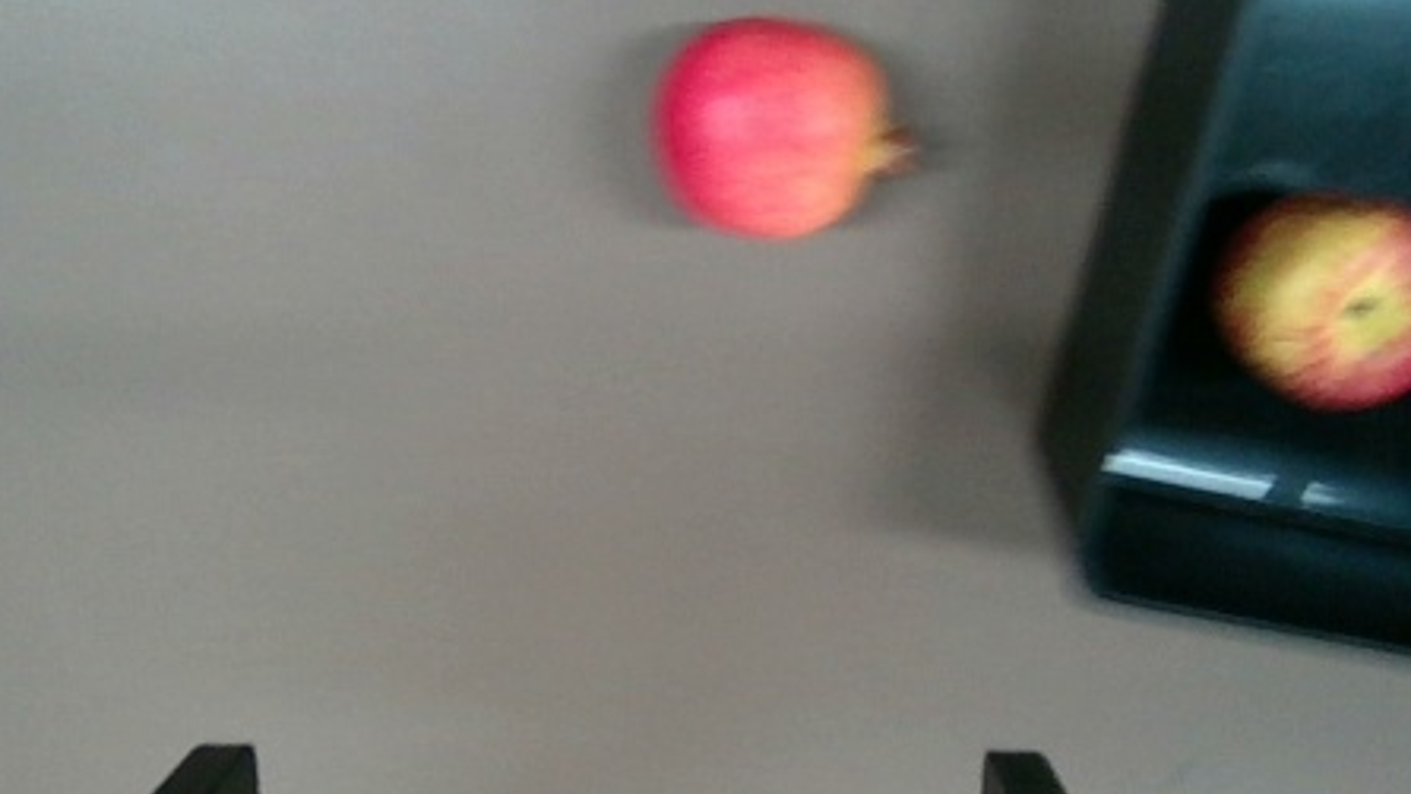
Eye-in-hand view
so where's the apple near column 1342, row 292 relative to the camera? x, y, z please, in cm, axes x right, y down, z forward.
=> (21.6, -2.0, 40.8)
